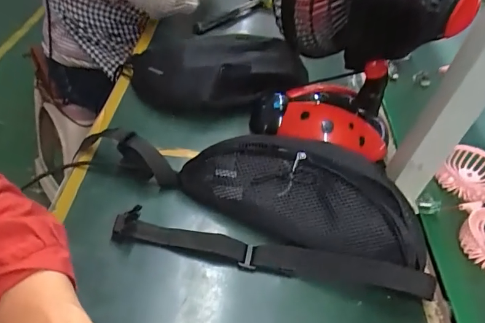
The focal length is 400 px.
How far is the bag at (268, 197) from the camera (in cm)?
45.8
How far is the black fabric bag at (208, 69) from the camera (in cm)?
64.0
